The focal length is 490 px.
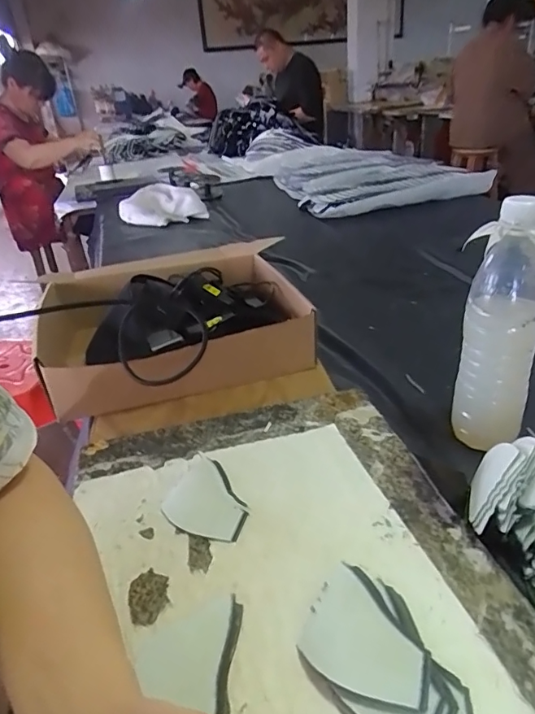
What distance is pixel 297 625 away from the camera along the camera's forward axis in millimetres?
316

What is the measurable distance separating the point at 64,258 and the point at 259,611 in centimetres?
242.9

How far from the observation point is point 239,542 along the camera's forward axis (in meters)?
0.373

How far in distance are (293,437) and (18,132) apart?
7.497ft

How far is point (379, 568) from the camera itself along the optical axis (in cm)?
34.3

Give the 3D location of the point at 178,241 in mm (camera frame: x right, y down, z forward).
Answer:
(-237, -307, 1299)

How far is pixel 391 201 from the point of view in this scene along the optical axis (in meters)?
1.348

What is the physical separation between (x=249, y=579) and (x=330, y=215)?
113.3cm

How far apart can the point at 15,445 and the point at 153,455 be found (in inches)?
6.58

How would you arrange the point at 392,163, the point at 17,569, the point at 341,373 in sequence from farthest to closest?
the point at 392,163
the point at 341,373
the point at 17,569

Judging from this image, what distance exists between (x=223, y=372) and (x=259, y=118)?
194.8cm

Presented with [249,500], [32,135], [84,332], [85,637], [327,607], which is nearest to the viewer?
[85,637]

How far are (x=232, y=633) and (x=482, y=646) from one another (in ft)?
0.506

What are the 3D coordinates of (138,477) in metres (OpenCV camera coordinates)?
(-0.118, 0.110, 0.445)

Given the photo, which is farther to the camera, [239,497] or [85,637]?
[239,497]

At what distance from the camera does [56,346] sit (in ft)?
2.500

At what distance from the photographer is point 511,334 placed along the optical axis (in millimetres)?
415

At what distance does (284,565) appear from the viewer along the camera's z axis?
352 mm

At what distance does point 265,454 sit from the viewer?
459 mm

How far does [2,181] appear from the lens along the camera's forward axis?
7.537ft

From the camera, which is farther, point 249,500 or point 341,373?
point 341,373

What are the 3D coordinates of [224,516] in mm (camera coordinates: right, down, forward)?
(-35, 130, 395)

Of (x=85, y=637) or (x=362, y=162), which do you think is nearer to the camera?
(x=85, y=637)
